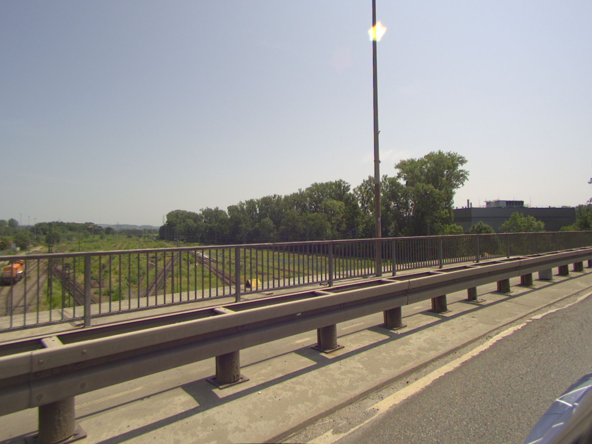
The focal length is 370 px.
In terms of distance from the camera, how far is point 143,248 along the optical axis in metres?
5.32

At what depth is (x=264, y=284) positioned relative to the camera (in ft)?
224

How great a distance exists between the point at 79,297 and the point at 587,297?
63503 millimetres

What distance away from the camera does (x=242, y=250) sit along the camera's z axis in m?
6.55

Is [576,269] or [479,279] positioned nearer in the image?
[479,279]

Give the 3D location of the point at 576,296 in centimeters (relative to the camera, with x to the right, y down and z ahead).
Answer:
(544, 139, 753)

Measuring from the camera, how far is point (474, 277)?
607 centimetres

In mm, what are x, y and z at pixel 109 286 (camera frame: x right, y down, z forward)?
(-33723, 11187, 64382)

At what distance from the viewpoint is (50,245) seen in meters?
51.2

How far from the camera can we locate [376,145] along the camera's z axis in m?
9.95

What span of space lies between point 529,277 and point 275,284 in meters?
61.2

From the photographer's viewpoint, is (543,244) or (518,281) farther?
(543,244)

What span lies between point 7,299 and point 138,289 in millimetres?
18885

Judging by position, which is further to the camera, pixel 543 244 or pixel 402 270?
pixel 543 244

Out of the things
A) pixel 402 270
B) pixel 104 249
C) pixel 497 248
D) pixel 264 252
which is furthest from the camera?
pixel 497 248

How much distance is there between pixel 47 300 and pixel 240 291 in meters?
28.2

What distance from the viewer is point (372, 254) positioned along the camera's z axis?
9209 millimetres

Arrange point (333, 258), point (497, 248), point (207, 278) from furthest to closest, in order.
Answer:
point (207, 278), point (497, 248), point (333, 258)

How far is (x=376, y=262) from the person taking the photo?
368 inches

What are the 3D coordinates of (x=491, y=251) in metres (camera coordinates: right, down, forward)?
(6.97, 1.01, 13.66)

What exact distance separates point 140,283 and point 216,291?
23.4 m

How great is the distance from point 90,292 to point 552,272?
216 ft

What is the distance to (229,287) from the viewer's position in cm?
5796
